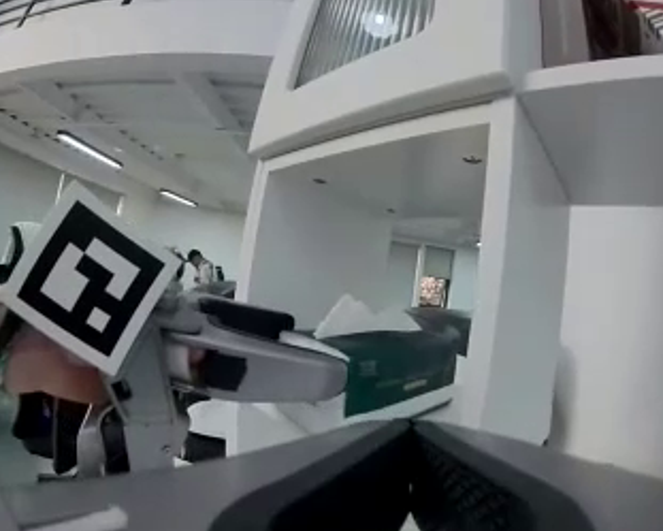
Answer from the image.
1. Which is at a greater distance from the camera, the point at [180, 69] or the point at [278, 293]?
The point at [180, 69]
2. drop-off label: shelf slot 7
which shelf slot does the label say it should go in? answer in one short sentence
it should go in shelf slot 7.
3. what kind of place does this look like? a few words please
a bright indoor room with white shelving
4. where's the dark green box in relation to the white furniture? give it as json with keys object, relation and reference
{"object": "dark green box", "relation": "in", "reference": "white cabinet"}
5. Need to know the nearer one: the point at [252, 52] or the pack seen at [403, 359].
The pack seen at [403, 359]
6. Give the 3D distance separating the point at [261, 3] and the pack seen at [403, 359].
93 inches
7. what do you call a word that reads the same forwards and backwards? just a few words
a palindrome
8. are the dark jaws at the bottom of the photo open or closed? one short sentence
the jaws look closed, with their tips together.
